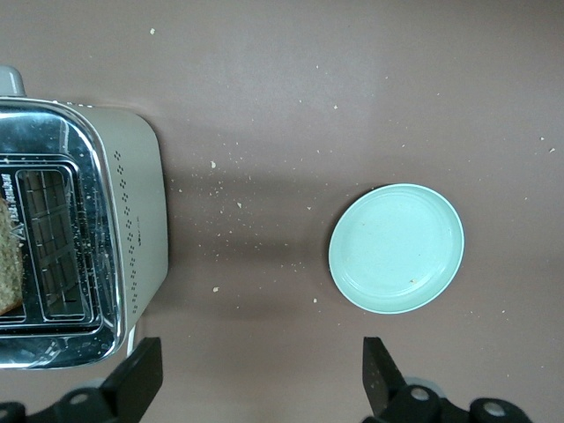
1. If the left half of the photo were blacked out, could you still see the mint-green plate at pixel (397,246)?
yes
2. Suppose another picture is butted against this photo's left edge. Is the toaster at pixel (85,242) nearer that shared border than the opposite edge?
yes
